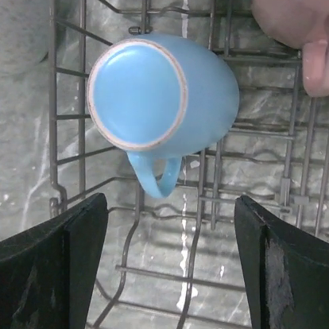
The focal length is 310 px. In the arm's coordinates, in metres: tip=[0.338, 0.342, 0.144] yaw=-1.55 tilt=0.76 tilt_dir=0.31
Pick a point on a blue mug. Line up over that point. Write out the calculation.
Blue mug: at (161, 94)
Where the gripper would land: (216, 160)
Error right in the image ~ -0.012 m
Error up in the image ~ 0.049 m
Image right, in the arm's axes = (cos(yaw), sin(yaw)) = (cos(-1.55), sin(-1.55)) = (0.021, -1.000)
Image up, in the arm's axes = (-sin(yaw), cos(yaw)) = (1.000, 0.021)
Move = error right * image right + error up * image up = -0.012 * (0.021, -1.000) + 0.049 * (1.000, 0.021) = (0.049, 0.013) m
Target = tip + move = (0.338, 0.342) + (0.049, 0.013) = (0.387, 0.355) m
Length of the move = sqrt(0.049**2 + 0.013**2) = 0.051 m
Lined up before moving (within 0.02 m)? 0.051 >= 0.02, so no
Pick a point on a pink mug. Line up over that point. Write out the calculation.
Pink mug: at (311, 7)
Where the gripper would land: (216, 160)
Error right in the image ~ 0.060 m
Error up in the image ~ 0.095 m
Image right, in the arm's axes = (cos(yaw), sin(yaw)) = (cos(-1.55), sin(-1.55)) = (0.021, -1.000)
Image up, in the arm's axes = (-sin(yaw), cos(yaw)) = (1.000, 0.021)
Move = error right * image right + error up * image up = 0.060 * (0.021, -1.000) + 0.095 * (1.000, 0.021) = (0.096, -0.058) m
Target = tip + move = (0.338, 0.342) + (0.096, -0.058) = (0.434, 0.284) m
Length of the move = sqrt(0.096**2 + (-0.058)**2) = 0.112 m
Lined up before moving (within 0.02 m)? 0.112 >= 0.02, so no
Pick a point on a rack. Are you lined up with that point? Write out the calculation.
Rack: at (296, 214)
Where the gripper would land: (216, 160)
Error right in the image ~ 0.068 m
Error up in the image ~ -0.043 m
Image right, in the arm's axes = (cos(yaw), sin(yaw)) = (cos(-1.55), sin(-1.55)) = (0.021, -1.000)
Image up, in the arm's axes = (-sin(yaw), cos(yaw)) = (1.000, 0.021)
Move = error right * image right + error up * image up = 0.068 * (0.021, -1.000) + (-0.043) * (1.000, 0.021) = (-0.042, -0.069) m
Target = tip + move = (0.338, 0.342) + (-0.042, -0.069) = (0.296, 0.273) m
Length of the move = sqrt((-0.042)**2 + (-0.069)**2) = 0.081 m
Lined up (within 0.02 m)? 0.081 >= 0.02, so no
